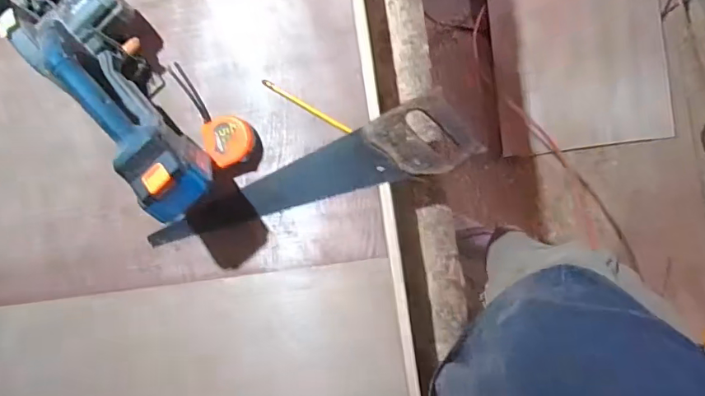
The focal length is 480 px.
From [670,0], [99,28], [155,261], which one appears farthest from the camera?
[670,0]

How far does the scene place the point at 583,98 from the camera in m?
1.40

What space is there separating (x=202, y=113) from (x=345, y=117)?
0.21 metres

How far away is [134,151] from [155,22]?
10.73 inches

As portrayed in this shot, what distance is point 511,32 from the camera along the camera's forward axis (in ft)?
4.62

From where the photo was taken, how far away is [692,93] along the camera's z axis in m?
1.34

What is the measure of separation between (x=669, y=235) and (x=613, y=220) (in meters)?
0.14

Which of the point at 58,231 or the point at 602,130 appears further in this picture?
the point at 602,130

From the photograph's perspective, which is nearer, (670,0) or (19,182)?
(19,182)

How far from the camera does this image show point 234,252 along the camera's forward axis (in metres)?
0.68

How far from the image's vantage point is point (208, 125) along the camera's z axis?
678mm

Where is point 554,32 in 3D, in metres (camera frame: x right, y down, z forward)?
(0.559, -0.461, 1.398)

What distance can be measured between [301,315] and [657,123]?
1162 millimetres

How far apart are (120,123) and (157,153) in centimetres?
5.9

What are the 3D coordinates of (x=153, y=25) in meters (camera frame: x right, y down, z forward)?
(-0.298, -0.256, 0.709)

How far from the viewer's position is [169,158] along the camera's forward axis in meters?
0.55

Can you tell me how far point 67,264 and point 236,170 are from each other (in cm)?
30.6

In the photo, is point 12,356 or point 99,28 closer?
point 99,28

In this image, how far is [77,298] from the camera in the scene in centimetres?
72.3

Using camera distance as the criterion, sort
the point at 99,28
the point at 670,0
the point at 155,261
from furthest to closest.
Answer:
1. the point at 670,0
2. the point at 155,261
3. the point at 99,28

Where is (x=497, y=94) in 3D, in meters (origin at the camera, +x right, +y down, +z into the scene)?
(0.413, -0.298, 1.429)

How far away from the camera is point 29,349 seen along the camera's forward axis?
735mm

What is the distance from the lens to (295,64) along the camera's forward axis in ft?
2.27
